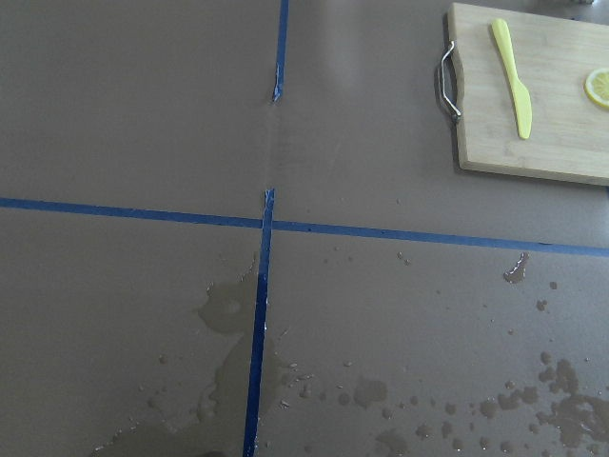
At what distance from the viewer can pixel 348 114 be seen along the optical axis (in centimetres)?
50.9

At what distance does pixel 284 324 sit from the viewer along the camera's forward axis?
419 mm

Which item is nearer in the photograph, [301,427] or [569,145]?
[301,427]

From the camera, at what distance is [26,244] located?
41.4cm

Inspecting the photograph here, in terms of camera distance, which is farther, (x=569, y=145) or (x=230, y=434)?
(x=569, y=145)

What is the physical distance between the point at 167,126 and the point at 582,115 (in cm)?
48.6

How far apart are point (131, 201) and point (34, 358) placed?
0.538 feet

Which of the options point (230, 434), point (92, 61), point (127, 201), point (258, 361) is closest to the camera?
point (230, 434)

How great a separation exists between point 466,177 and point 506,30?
0.209m

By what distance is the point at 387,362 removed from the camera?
1.373ft

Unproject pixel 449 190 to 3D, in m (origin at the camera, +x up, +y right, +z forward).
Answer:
(0.045, 0.160, 0.491)

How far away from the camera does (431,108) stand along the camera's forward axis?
527mm

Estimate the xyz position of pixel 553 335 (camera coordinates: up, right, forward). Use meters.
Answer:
(-0.106, 0.252, 0.448)

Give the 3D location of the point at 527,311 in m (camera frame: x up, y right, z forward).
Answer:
(-0.083, 0.229, 0.454)

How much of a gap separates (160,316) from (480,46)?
1.597 feet

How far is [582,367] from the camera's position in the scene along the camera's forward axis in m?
0.440

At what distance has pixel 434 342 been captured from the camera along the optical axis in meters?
0.431

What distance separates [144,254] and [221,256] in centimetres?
7.3

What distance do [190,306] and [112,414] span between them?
0.359 feet

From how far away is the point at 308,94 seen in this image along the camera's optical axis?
51.2 centimetres

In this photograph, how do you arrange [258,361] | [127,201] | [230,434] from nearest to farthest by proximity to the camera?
[230,434]
[258,361]
[127,201]

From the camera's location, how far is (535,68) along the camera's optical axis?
21.55 inches

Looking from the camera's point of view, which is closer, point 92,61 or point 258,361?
point 258,361
